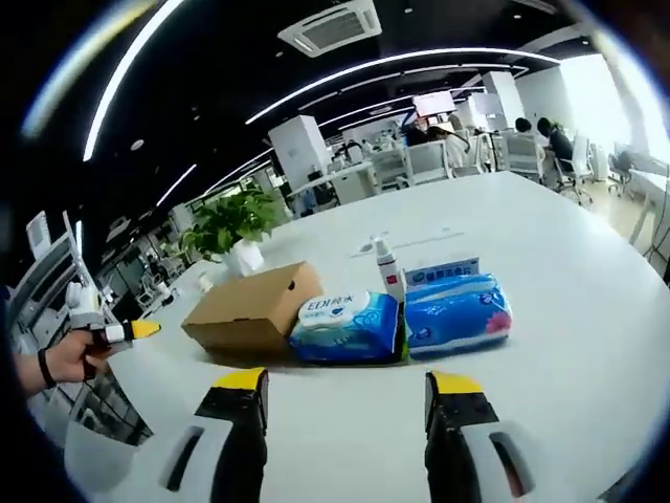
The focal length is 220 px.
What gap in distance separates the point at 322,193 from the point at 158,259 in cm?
443.5

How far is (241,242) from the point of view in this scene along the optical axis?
27.57 inches

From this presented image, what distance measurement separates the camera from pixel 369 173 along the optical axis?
327.7cm

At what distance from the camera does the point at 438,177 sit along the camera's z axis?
6.426 ft

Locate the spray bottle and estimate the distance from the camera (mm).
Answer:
(387,270), 323 mm

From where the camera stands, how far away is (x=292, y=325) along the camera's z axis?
0.33 meters

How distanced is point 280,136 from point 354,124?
2287 mm

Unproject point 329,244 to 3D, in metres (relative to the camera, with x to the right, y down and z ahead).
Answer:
(-0.055, -0.082, 0.708)

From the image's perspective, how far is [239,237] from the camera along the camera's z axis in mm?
683

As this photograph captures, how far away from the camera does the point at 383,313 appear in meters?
0.28

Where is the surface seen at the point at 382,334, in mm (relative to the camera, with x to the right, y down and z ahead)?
(43, 77, 253)

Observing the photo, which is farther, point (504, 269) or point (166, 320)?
point (166, 320)

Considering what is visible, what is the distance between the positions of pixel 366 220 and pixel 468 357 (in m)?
0.63

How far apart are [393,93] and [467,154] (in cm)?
450.5

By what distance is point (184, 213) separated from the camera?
4.82 m

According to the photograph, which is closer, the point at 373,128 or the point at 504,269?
the point at 504,269

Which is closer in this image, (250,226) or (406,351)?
(406,351)

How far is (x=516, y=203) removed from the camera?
0.49m
